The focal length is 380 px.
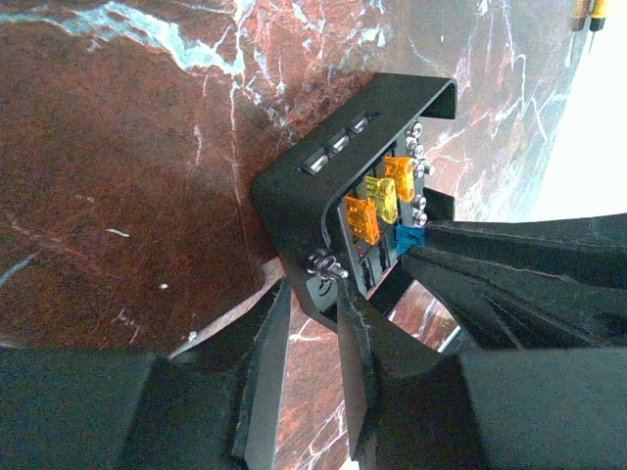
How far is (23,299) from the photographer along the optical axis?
0.087m

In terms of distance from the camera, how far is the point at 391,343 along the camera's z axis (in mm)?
83

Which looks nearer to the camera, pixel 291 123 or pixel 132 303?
pixel 132 303

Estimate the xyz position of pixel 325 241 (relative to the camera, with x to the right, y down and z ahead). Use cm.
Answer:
(0.3, 0.2, 11.5)

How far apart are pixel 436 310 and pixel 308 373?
0.606 feet

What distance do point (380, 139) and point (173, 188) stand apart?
0.067 meters

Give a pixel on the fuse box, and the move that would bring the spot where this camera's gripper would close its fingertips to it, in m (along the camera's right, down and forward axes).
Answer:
(313, 185), offset (0.006, -0.033, -0.033)

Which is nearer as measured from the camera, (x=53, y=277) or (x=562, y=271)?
(x=53, y=277)

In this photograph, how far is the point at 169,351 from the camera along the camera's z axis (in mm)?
126

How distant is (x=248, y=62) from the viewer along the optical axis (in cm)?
11.2

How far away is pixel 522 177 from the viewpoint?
0.434 m

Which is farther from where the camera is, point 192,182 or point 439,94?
point 439,94

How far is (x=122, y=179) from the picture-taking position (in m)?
0.096

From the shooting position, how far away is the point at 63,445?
0.097 feet

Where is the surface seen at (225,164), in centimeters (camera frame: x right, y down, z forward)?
(-2.8, -2.2, 11.8)

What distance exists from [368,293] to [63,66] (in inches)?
5.70

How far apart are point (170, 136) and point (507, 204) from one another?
0.410 metres

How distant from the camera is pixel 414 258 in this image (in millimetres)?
155

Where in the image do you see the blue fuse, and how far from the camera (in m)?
(411, 236), 0.167 m
